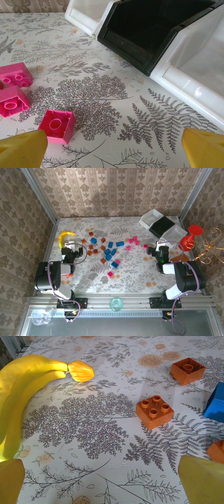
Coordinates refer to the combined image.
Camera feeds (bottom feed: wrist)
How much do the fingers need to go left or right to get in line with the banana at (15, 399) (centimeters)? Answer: left by 10.7 cm
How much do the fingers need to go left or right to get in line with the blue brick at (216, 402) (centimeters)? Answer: right by 12.7 cm
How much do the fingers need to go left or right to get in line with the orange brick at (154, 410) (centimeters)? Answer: right by 6.3 cm
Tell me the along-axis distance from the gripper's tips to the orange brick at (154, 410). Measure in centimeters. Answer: about 8.9 cm
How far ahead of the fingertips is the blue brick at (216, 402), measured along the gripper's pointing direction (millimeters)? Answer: about 85 mm
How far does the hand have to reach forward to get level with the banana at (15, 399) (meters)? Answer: about 0.113 m
